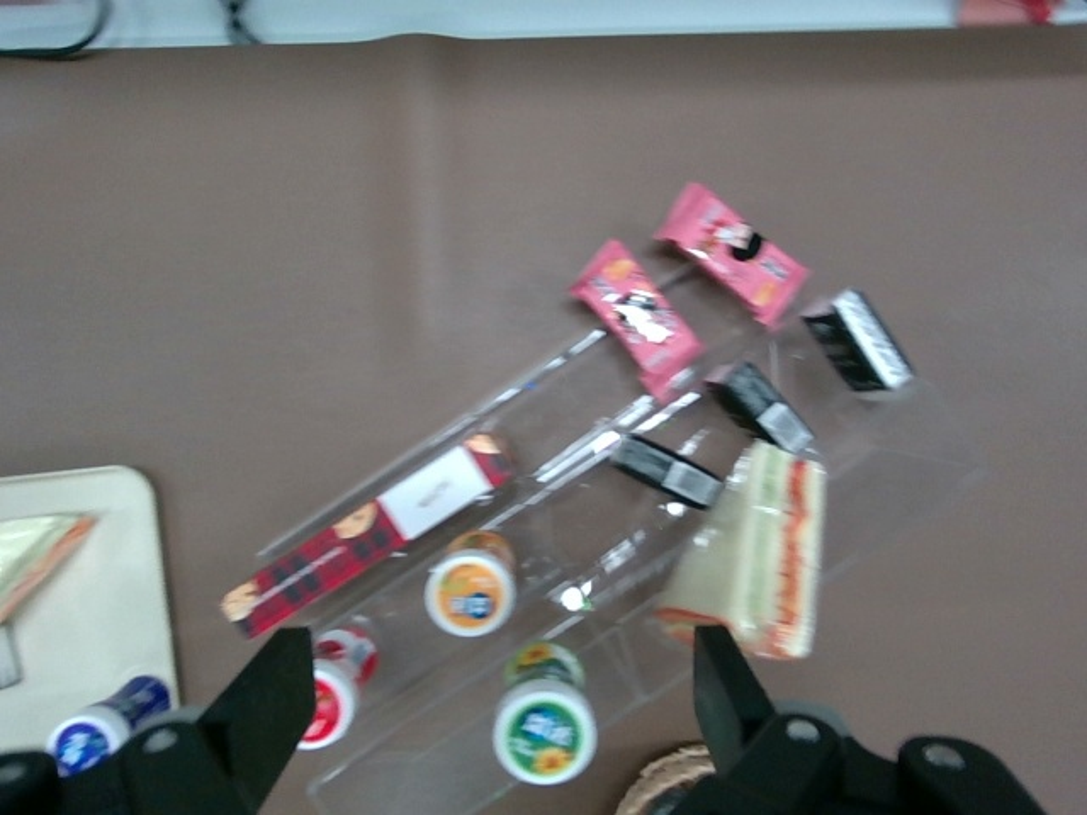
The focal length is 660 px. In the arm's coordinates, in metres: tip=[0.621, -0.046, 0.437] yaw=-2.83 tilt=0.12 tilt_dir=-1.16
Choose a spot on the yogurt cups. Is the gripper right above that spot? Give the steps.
Yogurt cups: pixel (474, 596)
Where the gripper would land: (549, 464)
Gap right in the image ≈ -0.047 m
Gap up in the image ≈ -0.070 m
Image right, in the arm's axes = (cos(yaw), sin(yaw)) = (cos(-2.83), sin(-2.83)) = (-0.952, -0.307)
Image up, in the arm's axes = (-sin(yaw), cos(yaw)) = (0.307, -0.952)
Move = gap right * image right + gap up * image up = -0.047 * (-0.952, -0.307) + (-0.070) * (0.307, -0.952) = (0.023, 0.081) m
Goal = tip + move = (0.621, -0.046) + (0.023, 0.081) = (0.644, 0.035) m
Length of the move = sqrt(0.023^2 + 0.081^2) = 0.084 m
Lined up (within 0.02 m)? 0.084 >= 0.02, so no
